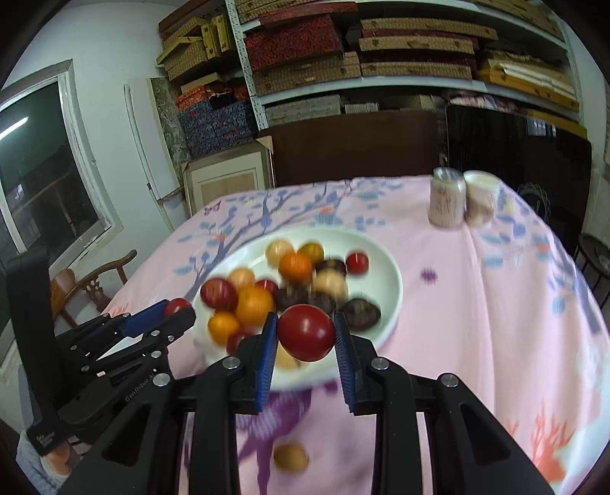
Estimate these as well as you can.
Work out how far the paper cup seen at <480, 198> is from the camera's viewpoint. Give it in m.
0.297 m

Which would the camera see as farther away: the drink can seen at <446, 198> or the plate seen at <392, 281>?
The drink can

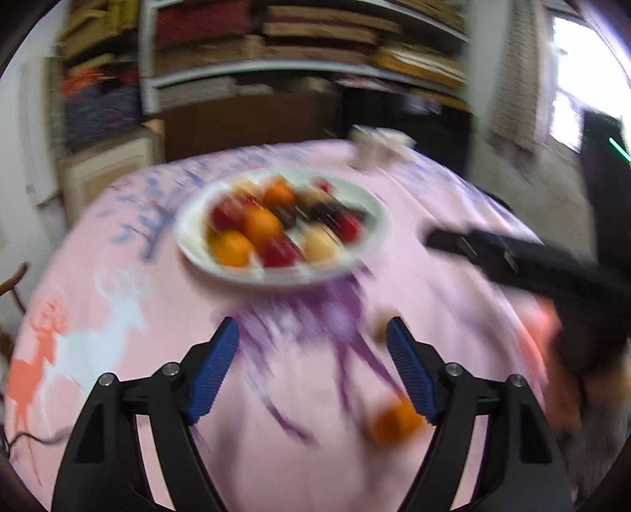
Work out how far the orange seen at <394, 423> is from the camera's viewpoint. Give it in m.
0.117 m

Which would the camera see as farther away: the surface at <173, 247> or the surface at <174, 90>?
The surface at <174, 90>

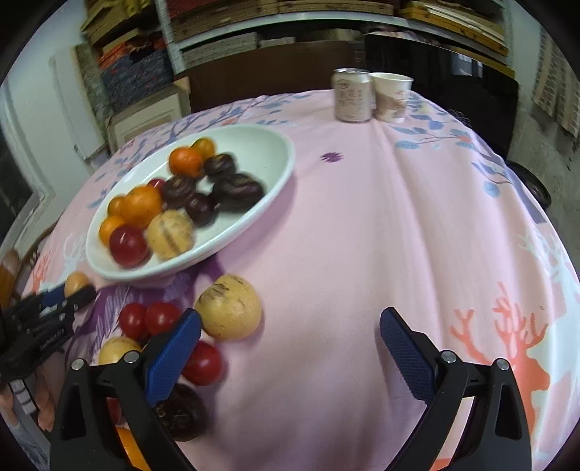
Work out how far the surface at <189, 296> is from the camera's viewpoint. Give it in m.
0.155 m

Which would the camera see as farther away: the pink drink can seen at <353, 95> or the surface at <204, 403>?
The pink drink can seen at <353, 95>

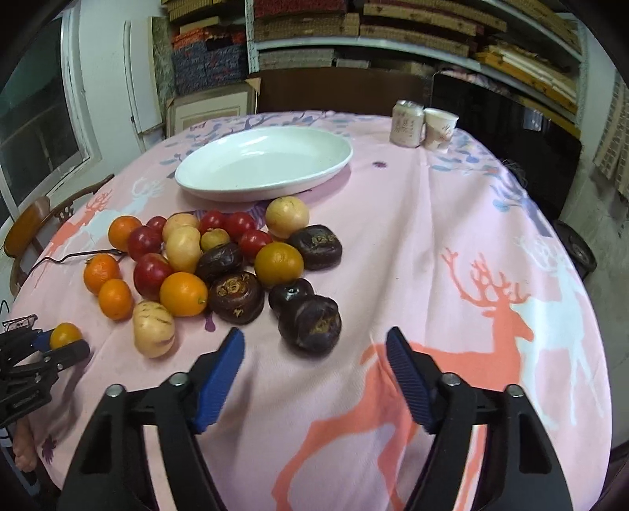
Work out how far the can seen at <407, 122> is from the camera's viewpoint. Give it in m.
0.378 m

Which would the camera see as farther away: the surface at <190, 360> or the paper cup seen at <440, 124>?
The paper cup seen at <440, 124>

